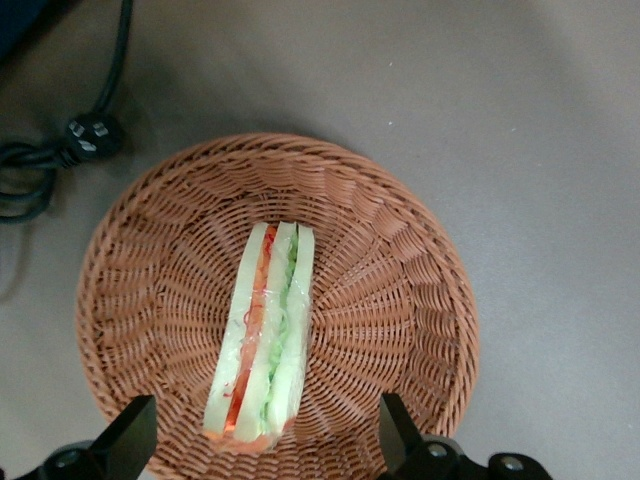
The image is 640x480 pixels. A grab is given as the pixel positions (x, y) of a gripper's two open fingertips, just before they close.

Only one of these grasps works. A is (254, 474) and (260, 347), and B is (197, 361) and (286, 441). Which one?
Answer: B

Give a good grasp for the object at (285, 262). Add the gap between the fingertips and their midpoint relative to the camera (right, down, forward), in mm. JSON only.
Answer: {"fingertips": [[184, 392], [325, 383]], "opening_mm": 89, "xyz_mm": [-42, 88, 238]}

